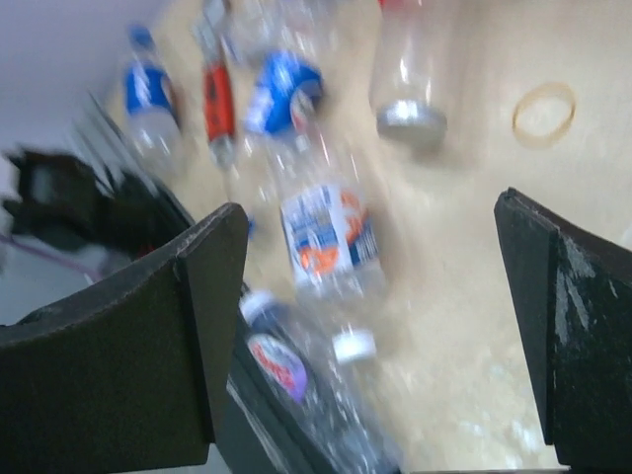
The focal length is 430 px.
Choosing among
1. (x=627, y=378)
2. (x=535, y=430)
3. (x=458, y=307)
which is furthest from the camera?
(x=458, y=307)

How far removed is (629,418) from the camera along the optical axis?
0.219 feet

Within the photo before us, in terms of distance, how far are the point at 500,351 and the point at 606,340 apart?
10.01 inches

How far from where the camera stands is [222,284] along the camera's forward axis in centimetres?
12.4

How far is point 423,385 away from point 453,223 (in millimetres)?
143

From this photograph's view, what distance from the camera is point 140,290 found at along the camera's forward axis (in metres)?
0.086

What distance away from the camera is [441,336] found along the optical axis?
0.332 m

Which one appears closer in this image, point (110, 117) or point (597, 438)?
point (597, 438)

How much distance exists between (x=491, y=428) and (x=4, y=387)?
29.8 centimetres

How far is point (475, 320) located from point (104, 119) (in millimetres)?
626

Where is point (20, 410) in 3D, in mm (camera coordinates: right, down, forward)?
(-38, 23, 59)

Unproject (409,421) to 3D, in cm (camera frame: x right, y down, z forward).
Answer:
(7.1, 13.9, 31.4)

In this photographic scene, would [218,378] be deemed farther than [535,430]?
No

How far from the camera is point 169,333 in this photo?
96 mm

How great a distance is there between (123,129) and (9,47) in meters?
0.166

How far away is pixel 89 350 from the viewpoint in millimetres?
72

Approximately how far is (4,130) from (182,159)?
259mm

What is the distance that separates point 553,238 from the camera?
3.45 inches

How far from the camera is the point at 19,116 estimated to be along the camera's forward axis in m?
0.636

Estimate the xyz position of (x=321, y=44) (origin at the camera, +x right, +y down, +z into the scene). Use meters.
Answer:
(0.007, -0.218, 0.489)

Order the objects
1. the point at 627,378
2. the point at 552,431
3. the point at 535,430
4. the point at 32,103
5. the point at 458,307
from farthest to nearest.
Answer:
the point at 32,103 > the point at 458,307 > the point at 535,430 > the point at 552,431 > the point at 627,378

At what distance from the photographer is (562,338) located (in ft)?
0.290

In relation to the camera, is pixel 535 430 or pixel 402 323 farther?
pixel 402 323
